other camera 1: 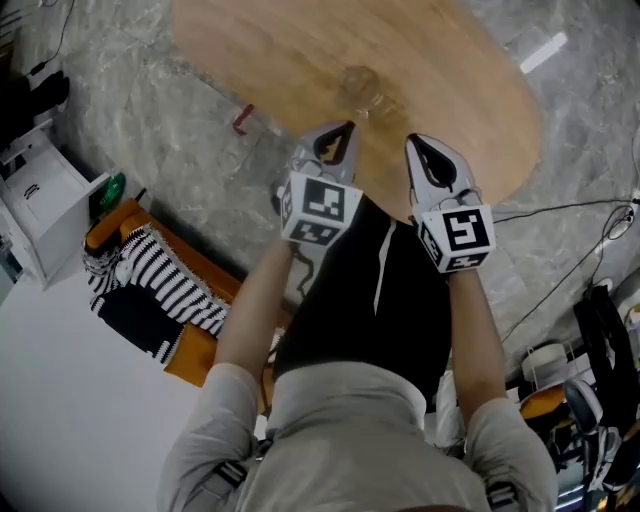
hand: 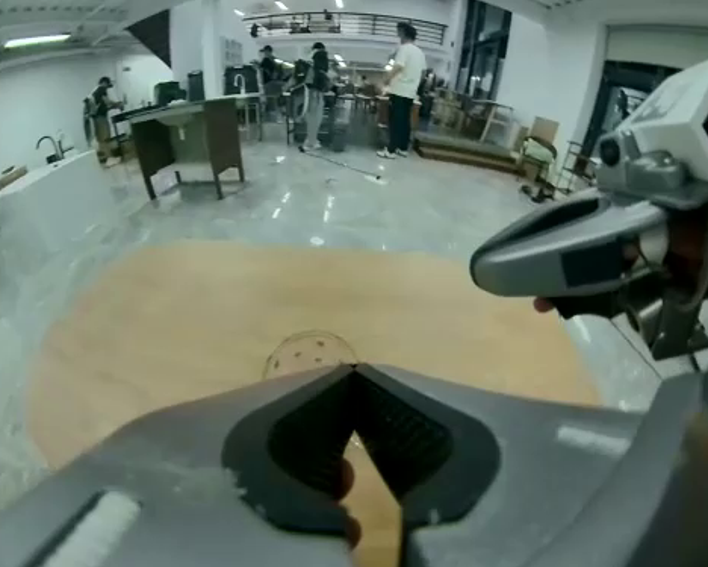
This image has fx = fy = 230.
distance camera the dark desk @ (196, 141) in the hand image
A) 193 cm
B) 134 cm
B
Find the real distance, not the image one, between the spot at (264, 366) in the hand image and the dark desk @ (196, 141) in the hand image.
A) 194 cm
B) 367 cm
A
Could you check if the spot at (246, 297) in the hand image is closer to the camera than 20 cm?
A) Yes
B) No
B
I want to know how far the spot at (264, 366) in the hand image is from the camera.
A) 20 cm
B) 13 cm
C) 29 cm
C
